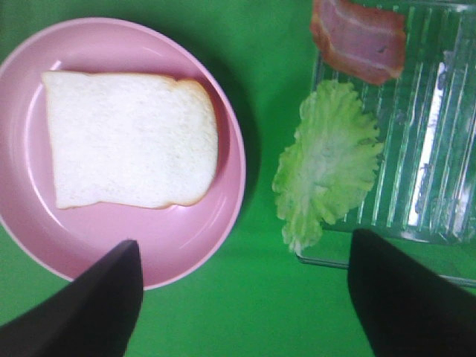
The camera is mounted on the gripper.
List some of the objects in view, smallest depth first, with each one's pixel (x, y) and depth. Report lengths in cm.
- bacon slice: [367, 44], 25.7 cm
- green lettuce leaf: [329, 168], 26.1 cm
- white bread slice: [140, 140], 26.9 cm
- clear glass tray: [422, 200], 27.8 cm
- pink plate: [174, 242], 30.2 cm

